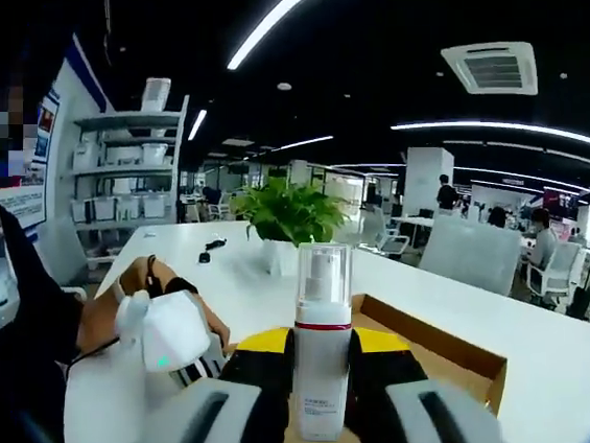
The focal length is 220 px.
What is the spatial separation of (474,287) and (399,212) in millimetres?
4585

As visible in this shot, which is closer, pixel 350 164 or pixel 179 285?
pixel 179 285

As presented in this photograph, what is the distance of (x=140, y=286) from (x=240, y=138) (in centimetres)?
530.3

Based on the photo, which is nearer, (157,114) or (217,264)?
(217,264)

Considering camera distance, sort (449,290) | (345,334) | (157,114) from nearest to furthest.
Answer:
1. (345,334)
2. (449,290)
3. (157,114)

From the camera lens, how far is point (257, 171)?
5.394 m

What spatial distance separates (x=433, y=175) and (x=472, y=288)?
15.319 feet

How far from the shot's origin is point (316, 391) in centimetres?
8.7

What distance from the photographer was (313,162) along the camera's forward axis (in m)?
5.356

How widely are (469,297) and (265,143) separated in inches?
203.77

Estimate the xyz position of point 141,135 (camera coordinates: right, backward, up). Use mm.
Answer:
(-2520, -2728, 1414)

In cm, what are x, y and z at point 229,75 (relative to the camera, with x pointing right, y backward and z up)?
(-101.0, -261.7, 214.4)

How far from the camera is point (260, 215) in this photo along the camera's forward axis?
65.0cm

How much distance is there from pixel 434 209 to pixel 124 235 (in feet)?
18.689

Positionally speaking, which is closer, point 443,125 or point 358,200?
point 443,125

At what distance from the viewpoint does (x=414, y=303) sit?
0.545m

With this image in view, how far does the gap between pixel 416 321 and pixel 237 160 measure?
18.129 ft

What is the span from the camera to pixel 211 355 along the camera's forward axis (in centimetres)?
20.2

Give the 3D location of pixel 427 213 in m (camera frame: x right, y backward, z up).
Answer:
(3.059, -4.435, 0.211)

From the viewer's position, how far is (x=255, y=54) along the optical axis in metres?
2.108

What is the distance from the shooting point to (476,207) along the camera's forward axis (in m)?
3.740

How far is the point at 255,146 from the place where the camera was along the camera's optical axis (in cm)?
520.4

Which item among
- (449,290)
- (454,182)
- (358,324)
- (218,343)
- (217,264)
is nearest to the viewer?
(218,343)
